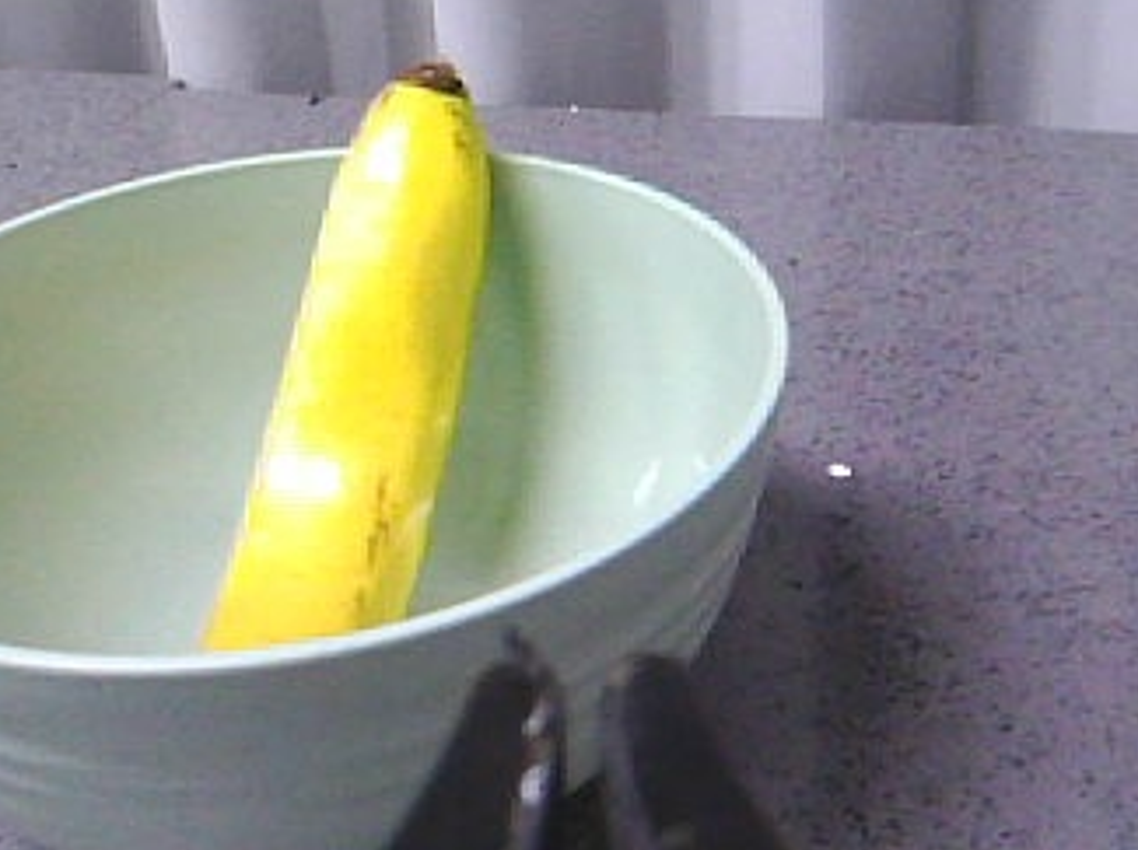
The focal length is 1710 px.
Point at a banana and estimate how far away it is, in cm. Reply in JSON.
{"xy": [327, 550], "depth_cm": 35.3}
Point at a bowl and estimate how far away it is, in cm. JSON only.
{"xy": [1, 463], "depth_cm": 38.5}
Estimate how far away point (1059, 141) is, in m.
0.644
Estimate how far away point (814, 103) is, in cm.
68.5
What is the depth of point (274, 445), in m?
0.367
